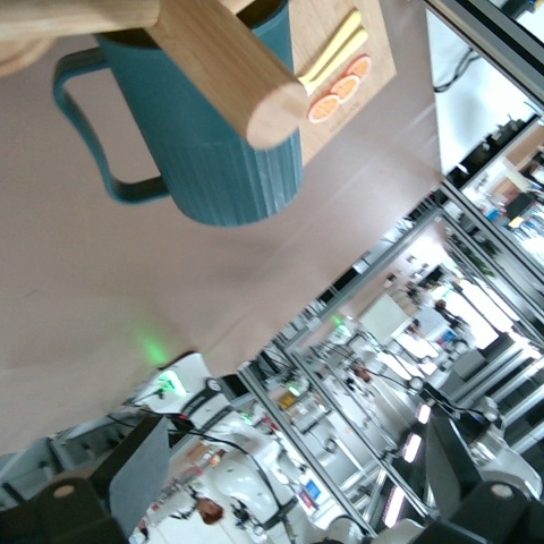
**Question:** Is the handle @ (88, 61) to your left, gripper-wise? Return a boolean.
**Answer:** True

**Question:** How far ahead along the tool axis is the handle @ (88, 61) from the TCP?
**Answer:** 75 millimetres.

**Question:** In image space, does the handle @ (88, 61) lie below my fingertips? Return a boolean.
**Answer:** False.

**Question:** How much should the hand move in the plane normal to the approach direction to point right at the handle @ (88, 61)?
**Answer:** Left by 112 millimetres; up by 167 millimetres.

